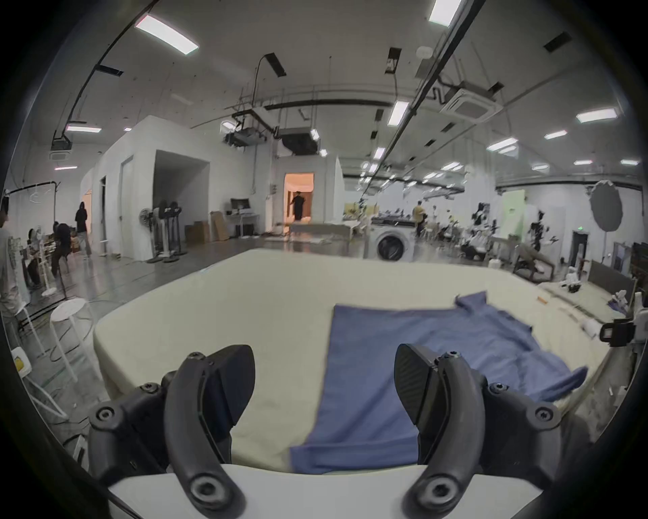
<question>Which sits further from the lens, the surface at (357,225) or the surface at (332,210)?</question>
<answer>The surface at (332,210)</answer>
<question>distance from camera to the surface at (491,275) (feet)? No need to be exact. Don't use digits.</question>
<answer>Three feet</answer>
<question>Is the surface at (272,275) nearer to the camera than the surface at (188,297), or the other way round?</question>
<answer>The surface at (188,297)</answer>
